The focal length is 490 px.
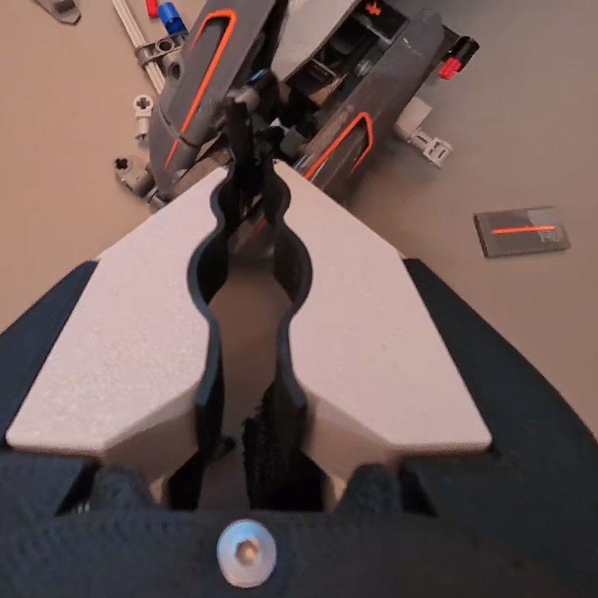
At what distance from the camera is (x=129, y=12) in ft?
0.563

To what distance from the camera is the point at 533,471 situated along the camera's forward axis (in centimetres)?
6.8

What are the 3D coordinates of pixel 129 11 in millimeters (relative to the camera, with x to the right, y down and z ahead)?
(-68, -116, 172)

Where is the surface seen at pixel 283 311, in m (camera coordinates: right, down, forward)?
(-0.006, 0.003, 0.167)

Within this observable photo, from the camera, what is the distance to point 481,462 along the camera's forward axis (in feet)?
0.224

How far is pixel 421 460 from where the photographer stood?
6.8 cm

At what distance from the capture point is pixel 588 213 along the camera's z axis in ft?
0.636

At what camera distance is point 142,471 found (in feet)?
0.234

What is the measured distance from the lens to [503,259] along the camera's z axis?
18.5 cm

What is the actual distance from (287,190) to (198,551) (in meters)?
0.080

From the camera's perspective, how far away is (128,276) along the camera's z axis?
8.8 cm

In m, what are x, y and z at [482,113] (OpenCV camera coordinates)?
(0.073, -0.077, 0.195)

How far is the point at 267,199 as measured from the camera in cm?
12.1
